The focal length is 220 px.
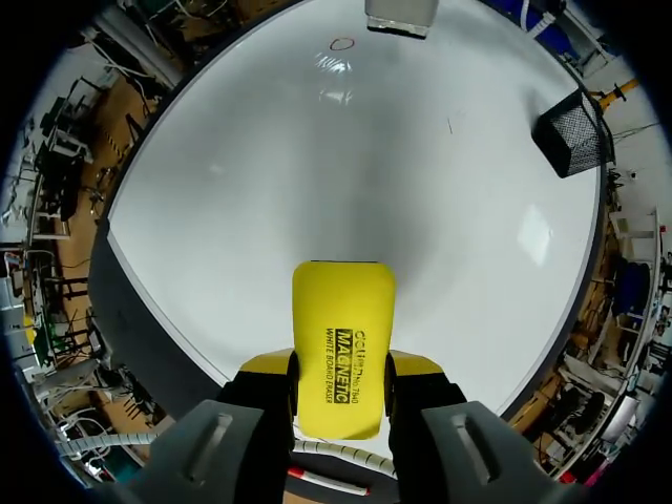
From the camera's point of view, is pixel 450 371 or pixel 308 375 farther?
pixel 450 371

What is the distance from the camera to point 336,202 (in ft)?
0.569

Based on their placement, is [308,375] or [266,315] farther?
[266,315]

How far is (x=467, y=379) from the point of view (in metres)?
0.172

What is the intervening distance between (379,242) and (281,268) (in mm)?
81

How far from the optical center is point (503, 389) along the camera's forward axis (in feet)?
0.559

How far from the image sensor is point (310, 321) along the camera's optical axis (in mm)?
101

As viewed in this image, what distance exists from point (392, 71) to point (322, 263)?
0.721ft

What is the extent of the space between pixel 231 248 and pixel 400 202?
0.149 m

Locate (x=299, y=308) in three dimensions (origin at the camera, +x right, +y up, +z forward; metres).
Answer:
(-0.019, -0.024, 0.100)

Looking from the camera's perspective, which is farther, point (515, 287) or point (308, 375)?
point (515, 287)

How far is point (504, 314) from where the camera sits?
16.9 centimetres

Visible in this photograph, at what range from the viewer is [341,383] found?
93 millimetres

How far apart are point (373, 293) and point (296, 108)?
183mm

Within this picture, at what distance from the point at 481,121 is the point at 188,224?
0.318m

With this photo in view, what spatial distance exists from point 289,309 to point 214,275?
7.7 cm

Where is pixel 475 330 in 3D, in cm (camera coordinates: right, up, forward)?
(12.4, -6.8, 17.1)

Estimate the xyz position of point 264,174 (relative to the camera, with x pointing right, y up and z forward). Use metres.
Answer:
(-0.067, 0.072, 0.175)

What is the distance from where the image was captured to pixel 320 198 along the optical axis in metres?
0.174

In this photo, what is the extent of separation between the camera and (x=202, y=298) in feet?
0.588

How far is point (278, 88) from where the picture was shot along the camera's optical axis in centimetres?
17.3
